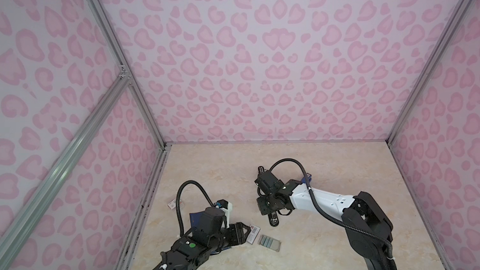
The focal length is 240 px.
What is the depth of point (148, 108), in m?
1.084
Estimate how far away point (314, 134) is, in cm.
124.2
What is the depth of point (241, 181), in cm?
107.8
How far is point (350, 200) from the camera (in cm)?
56.2
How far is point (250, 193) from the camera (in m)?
1.038
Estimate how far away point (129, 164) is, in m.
0.987
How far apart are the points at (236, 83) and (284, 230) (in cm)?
63.9
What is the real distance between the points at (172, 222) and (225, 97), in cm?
57.4
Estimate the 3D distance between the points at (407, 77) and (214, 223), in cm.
97.1
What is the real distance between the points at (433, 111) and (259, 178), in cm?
77.4
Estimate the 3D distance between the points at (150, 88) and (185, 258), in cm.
76.9
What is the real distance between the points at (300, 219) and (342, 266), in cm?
22.1
